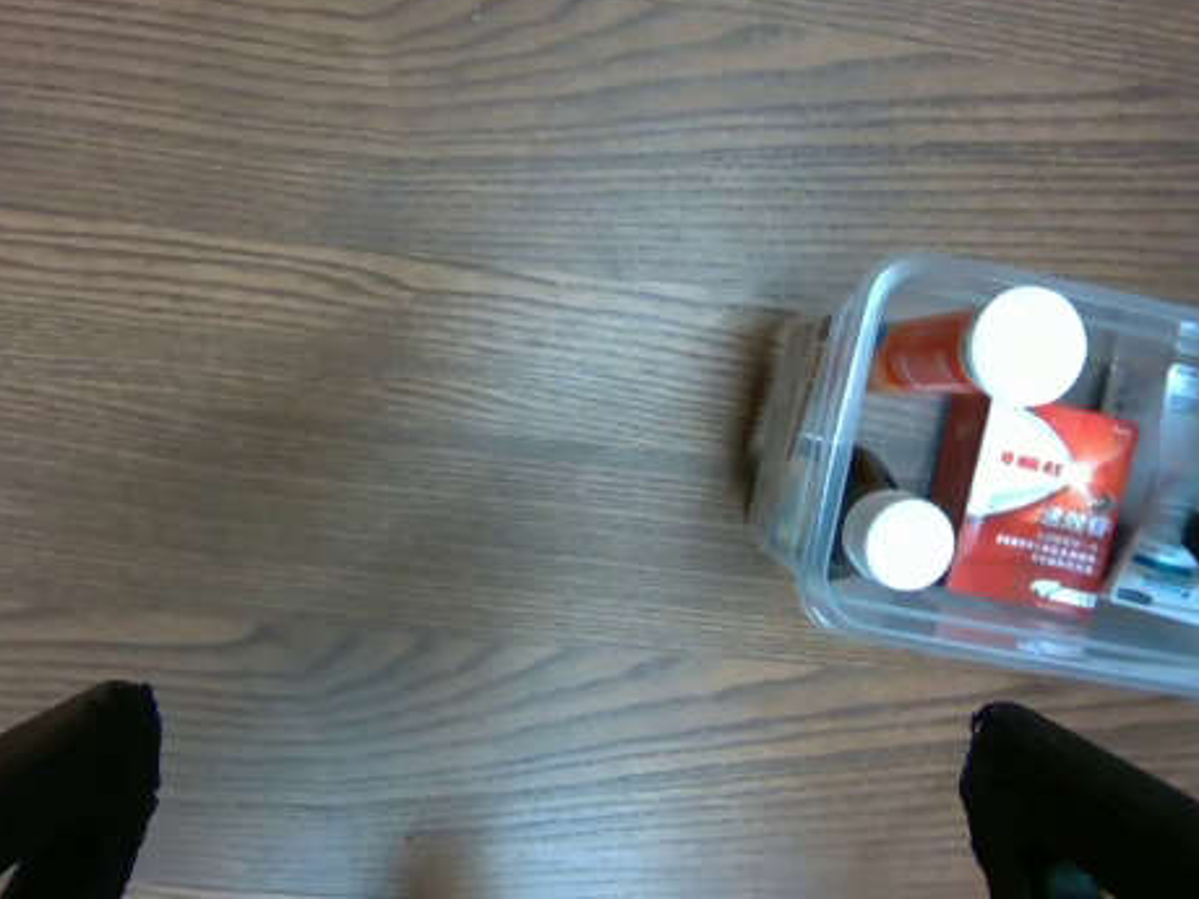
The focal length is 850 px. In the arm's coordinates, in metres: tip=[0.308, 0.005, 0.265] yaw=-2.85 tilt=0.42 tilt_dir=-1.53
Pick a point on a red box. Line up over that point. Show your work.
Red box: pixel (1033, 465)
Spot straight below the gripper: (485, 478)
Gap right in the image ≈ 0.226 m
Gap up in the image ≈ 0.011 m
Image right, in the arm's axes = (cos(yaw), sin(yaw)) = (cos(-2.85), sin(-2.85)) = (-0.958, -0.287)
Image up, in the arm's axes = (-sin(yaw), cos(yaw)) = (0.287, -0.958)
Move = gap right × image right + gap up × image up = 0.226 × (-0.958, -0.287) + 0.011 × (0.287, -0.958) = (-0.213, -0.075) m
Goal = tip + move = (0.308, 0.005) + (-0.213, -0.075) = (0.095, -0.070) m
Length of the move = √((-0.213)² + (-0.075)²) = 0.226 m
Lined up before moving (within 0.02 m)? 0.226 ≥ 0.02, so no
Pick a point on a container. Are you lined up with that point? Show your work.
Container: pixel (1132, 650)
Spot straight below the gripper: (485, 478)
Gap right in the image ≈ 0.252 m
Gap up in the image ≈ -0.060 m
Image right, in the arm's axes = (cos(yaw), sin(yaw)) = (cos(-2.85), sin(-2.85)) = (-0.958, -0.287)
Image up, in the arm's axes = (-sin(yaw), cos(yaw)) = (0.287, -0.958)
Move = gap right × image right + gap up × image up = 0.252 × (-0.958, -0.287) + (-0.060) × (0.287, -0.958) = (-0.259, -0.015) m
Goal = tip + move = (0.308, 0.005) + (-0.259, -0.015) = (0.049, -0.010) m
Length of the move = √((-0.259)² + (-0.015)²) = 0.259 m
Lined up (within 0.02 m)? 0.259 ≥ 0.02, so no
